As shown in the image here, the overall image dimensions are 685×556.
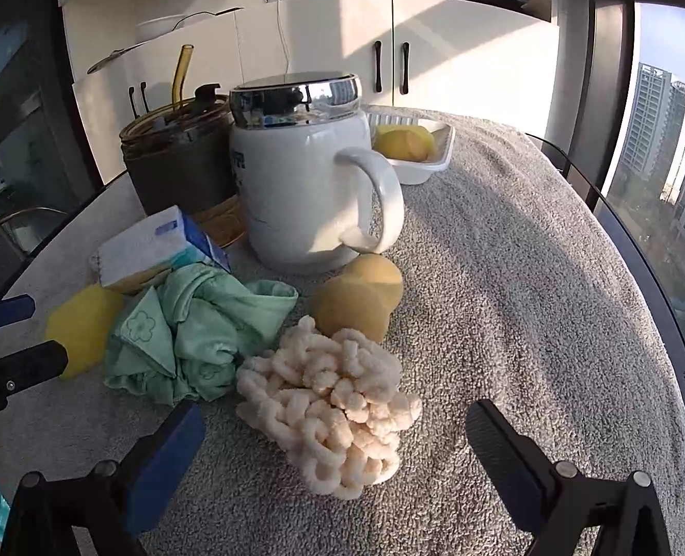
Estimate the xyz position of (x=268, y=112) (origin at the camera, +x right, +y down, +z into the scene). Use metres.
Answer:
(-0.037, -0.086, 0.143)

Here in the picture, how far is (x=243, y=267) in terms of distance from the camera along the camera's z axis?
21.5 cm

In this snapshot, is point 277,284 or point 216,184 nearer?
point 277,284

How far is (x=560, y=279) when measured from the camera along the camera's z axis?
0.655ft

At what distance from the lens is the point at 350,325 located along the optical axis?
13.8cm

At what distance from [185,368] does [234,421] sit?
0.035 metres

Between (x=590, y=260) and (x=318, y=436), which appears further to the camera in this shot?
(x=590, y=260)

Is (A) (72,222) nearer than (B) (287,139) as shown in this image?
No

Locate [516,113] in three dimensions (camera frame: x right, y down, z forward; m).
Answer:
(0.412, -0.402, 0.597)

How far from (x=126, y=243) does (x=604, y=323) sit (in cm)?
29.6

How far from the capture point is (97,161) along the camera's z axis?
937mm

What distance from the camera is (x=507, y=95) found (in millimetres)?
576

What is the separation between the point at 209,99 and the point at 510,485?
0.281 meters

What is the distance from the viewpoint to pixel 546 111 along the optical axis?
1.856ft

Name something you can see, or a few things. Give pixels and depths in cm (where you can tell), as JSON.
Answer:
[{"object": "mug", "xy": [303, 181], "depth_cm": 16.3}, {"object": "knit chain", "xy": [334, 408]}, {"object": "tissue pack", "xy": [153, 248], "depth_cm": 12.6}, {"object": "tray", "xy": [429, 165], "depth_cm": 26.3}, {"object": "green cloth", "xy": [189, 336], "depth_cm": 11.9}]

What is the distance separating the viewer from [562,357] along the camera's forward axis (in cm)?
15.1

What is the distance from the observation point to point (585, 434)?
4.50 inches
